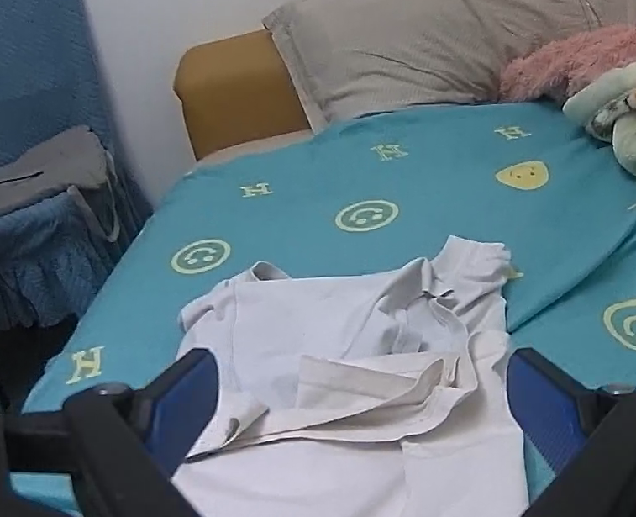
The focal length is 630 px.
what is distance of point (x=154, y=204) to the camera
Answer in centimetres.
It's about 144.4 centimetres away.
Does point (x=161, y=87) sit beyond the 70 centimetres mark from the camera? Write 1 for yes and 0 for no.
1
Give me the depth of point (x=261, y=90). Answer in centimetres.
It's about 113.5 centimetres away.
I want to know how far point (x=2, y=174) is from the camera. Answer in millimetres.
It's roughly 1224 millimetres from the lens.
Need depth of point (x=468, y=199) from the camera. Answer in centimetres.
That's 70.8 centimetres.
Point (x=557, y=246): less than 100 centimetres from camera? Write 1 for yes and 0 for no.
1
